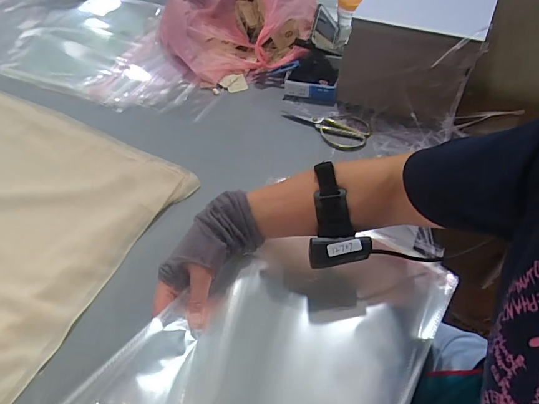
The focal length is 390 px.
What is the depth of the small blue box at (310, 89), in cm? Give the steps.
Opposite edges: (284, 88), (335, 94)
True size across the line of sight ≈ 10.0 cm
Apparent size = √((335 − 284)² + (94 − 88)²) = 51 px
Distance from the camera = focal length × true size / apparent size = 390 × 10.0 / 51 = 76.5 cm
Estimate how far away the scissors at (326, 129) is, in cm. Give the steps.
Opposite edges: (285, 117), (363, 121)
True size across the line of sight ≈ 14.0 cm
Apparent size = √((363 − 285)² + (121 − 117)²) = 78 px
Distance from the camera = focal length × true size / apparent size = 390 × 14.0 / 78 = 70.0 cm
